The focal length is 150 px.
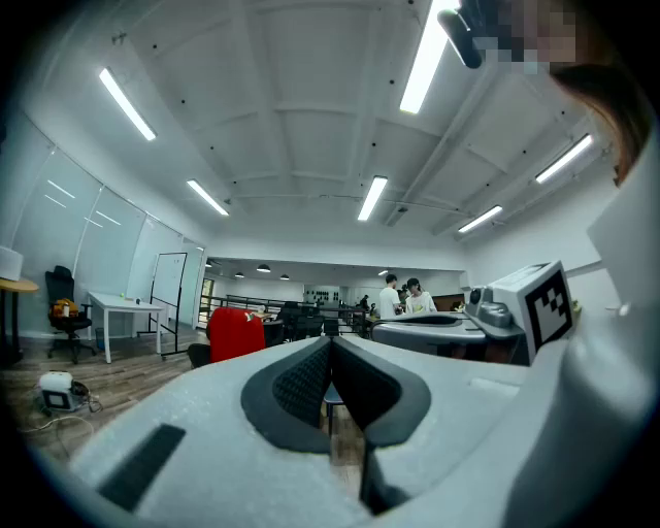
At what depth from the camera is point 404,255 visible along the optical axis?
4.592m

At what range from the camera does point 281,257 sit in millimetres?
4403

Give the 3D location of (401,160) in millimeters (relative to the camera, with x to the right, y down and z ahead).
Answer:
(1434, -2032, 2645)

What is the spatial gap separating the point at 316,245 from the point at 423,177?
3.240 meters

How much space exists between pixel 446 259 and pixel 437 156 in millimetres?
3641

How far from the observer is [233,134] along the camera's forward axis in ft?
7.065

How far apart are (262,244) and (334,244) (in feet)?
7.137

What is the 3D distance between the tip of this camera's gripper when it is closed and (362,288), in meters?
5.907

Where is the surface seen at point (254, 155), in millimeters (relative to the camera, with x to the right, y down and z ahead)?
(-1597, -2238, 2713)

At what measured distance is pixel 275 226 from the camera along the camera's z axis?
461.6 cm

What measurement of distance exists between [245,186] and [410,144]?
12.931 feet

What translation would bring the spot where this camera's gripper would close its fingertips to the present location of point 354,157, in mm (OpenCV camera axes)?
(452, -2051, 2531)

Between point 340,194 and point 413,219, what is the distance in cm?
240.9

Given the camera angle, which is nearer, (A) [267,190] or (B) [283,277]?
(A) [267,190]

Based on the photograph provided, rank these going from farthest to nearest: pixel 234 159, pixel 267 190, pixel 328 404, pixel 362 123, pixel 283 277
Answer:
pixel 283 277
pixel 267 190
pixel 234 159
pixel 362 123
pixel 328 404

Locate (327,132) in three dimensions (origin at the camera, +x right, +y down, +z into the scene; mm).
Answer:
(-49, -2293, 2301)

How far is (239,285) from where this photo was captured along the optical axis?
6.206m

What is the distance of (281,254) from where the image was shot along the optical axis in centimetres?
442.5

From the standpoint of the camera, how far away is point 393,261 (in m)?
4.537

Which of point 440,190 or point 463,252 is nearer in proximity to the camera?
point 440,190

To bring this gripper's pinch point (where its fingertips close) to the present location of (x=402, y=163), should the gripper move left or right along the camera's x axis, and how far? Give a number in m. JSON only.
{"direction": "right", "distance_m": 1.478}

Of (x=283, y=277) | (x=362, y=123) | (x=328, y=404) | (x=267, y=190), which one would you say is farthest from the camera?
(x=283, y=277)

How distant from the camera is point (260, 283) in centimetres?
621.9

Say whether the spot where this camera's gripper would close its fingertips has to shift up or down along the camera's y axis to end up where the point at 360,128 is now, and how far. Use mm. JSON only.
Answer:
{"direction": "up", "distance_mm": 2229}

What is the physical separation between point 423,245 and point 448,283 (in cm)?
201.2

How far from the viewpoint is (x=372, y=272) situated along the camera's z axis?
5830 millimetres

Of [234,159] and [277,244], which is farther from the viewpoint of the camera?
[277,244]
